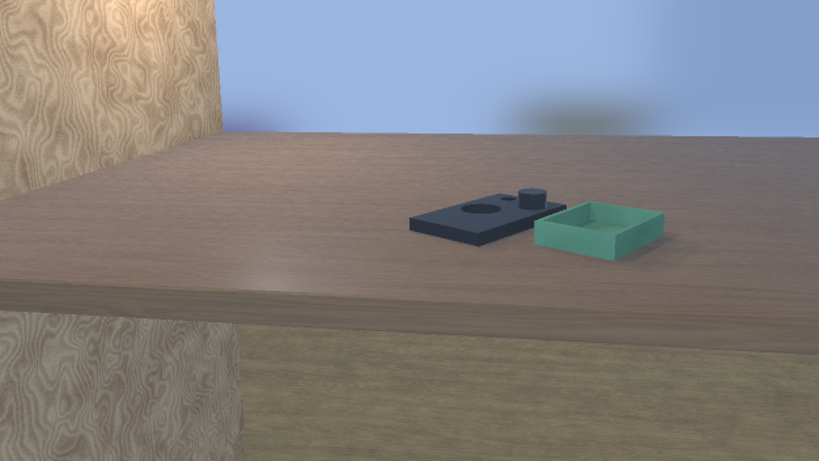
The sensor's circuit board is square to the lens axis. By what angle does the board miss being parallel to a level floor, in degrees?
75°

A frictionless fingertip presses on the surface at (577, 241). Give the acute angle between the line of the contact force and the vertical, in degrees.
90°

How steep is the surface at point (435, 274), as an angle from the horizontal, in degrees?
0°

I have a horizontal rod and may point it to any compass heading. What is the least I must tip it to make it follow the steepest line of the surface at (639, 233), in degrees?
89°

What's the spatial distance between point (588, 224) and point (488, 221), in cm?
10.7 cm

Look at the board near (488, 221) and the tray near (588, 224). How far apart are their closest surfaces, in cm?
3.2 cm

